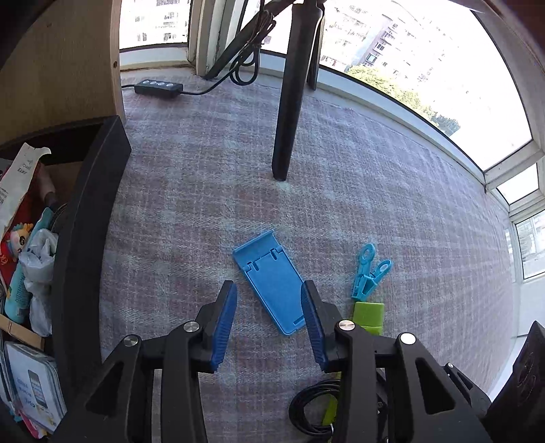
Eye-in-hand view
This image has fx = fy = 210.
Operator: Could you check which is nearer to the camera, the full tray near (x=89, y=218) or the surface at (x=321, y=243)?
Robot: the full tray near (x=89, y=218)
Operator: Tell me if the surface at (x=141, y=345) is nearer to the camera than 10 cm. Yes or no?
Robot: yes
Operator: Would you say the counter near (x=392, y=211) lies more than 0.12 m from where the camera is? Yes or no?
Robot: yes
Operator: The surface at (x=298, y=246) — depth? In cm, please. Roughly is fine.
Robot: around 17 cm
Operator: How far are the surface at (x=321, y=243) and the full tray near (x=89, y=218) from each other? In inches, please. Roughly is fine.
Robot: around 7 in
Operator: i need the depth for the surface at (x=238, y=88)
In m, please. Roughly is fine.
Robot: around 0.22 m
